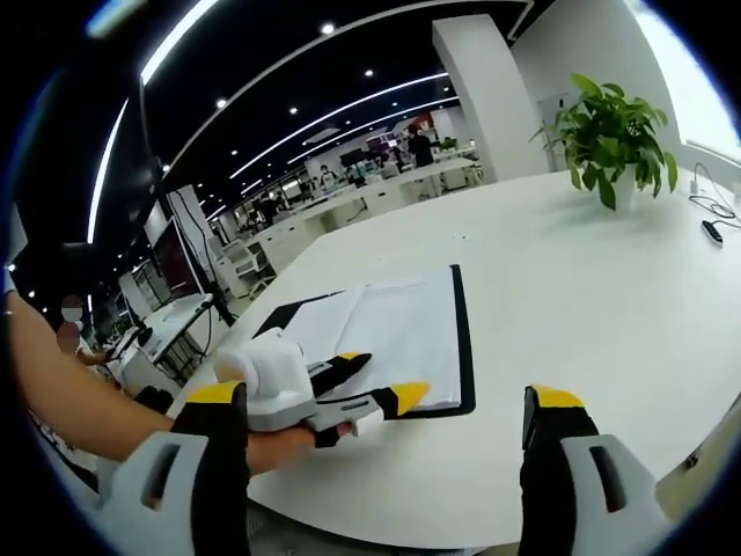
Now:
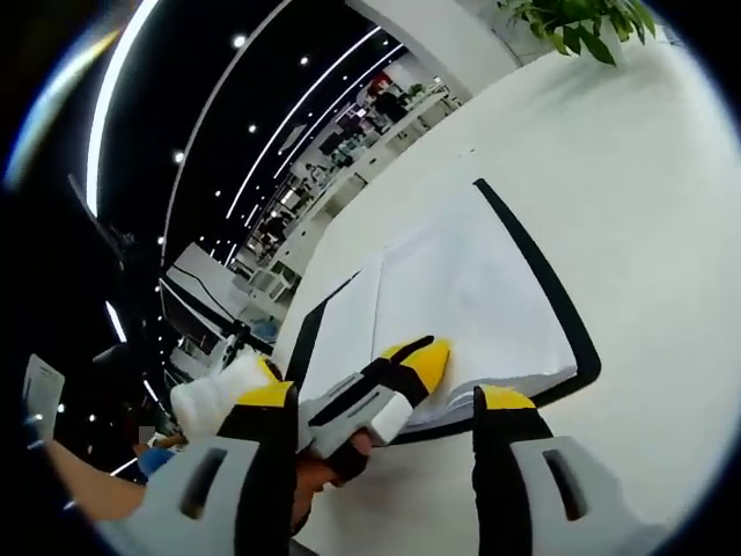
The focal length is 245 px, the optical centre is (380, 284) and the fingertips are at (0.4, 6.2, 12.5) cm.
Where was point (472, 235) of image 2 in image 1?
[433, 306]
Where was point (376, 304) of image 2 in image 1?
[346, 324]
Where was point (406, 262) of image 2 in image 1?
[378, 304]
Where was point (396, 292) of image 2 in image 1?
[363, 322]
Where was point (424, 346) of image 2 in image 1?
[368, 360]
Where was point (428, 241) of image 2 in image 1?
[400, 295]
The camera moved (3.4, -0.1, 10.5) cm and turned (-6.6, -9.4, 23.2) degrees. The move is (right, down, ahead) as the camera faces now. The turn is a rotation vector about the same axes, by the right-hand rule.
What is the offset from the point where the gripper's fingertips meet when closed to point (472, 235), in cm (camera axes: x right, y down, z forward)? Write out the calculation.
In image 1: (433, 306)
Lens distortion: too large to triangulate
Depth ≈ 25.2 cm
Right of the camera ≈ 10.2 cm
Down from the camera ≈ -5.4 cm
From the fingertips = (right, down, depth) - fingertips = (10.2, -5.4, 25.2) - (0.4, 6.2, 12.5) = (9.8, -11.6, 12.7) cm
Is that point where the fingertips would close? no
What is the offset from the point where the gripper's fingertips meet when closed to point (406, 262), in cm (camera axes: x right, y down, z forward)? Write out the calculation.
In image 1: (378, 304)
Lens distortion: too large to triangulate
Depth ≈ 32.9 cm
Right of the camera = (x - centre x) * depth / focal length = (406 - 380) * 32.9 / 245 = 3.5 cm
Down from the camera = (y - centre y) * depth / focal length = (262 - 284) * 32.9 / 245 = -3.0 cm
From the fingertips = (right, down, depth) - fingertips = (3.5, -3.0, 32.9) - (0.4, 6.2, 12.5) = (3.1, -9.2, 20.4) cm
Is that point where the fingertips would close? no
